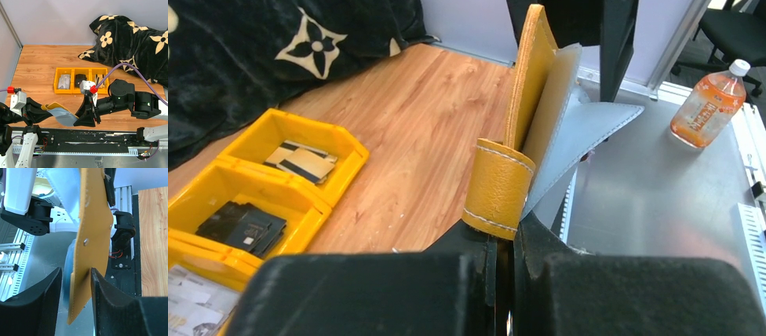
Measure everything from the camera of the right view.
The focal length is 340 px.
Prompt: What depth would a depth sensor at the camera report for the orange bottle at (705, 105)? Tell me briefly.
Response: Depth: 27.3 in.

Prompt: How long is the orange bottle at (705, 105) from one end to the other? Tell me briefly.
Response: It comes to about 7.9 in.

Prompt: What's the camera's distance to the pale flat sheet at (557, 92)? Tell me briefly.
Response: It's 4.4 in away.

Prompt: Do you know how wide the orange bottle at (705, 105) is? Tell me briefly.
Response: Looks like 3.8 in.

